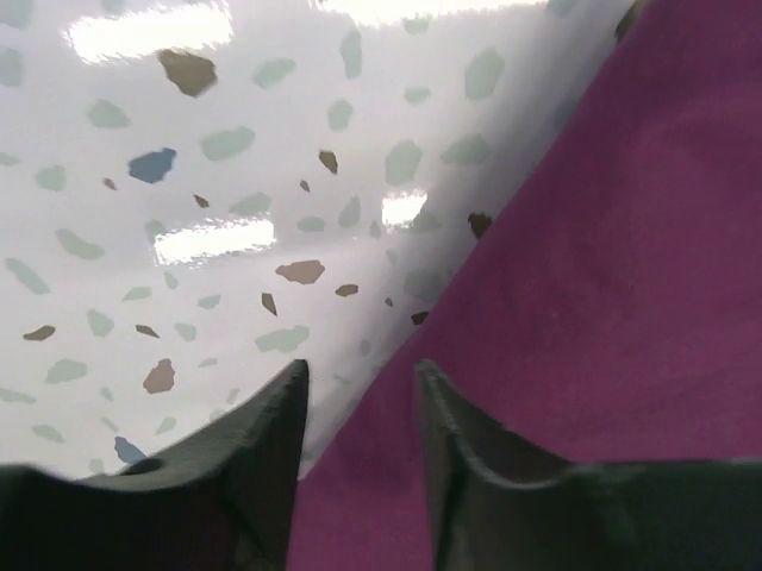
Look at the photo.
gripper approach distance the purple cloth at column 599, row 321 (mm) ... 23
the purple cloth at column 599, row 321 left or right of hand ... right
